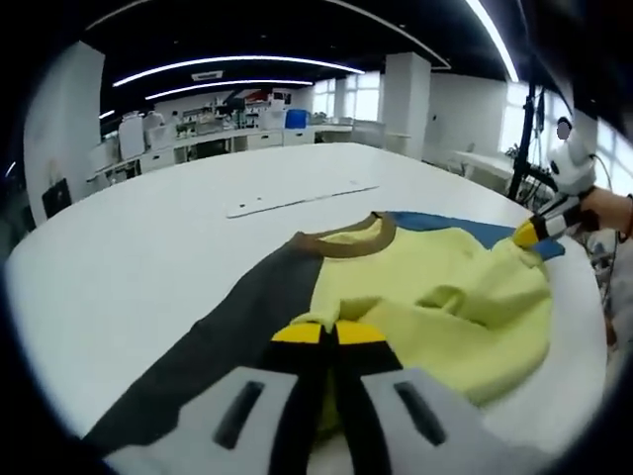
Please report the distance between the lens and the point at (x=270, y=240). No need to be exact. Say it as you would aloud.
twenty-four centimetres
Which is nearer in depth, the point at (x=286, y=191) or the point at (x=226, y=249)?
the point at (x=226, y=249)
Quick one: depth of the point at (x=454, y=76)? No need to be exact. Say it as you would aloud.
two hundred ninety centimetres
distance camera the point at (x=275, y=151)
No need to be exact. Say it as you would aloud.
seventy-six centimetres
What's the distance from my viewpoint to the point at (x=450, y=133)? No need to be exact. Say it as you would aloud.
three hundred fifty-five centimetres
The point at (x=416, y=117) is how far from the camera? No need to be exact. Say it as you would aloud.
three hundred forty-six centimetres
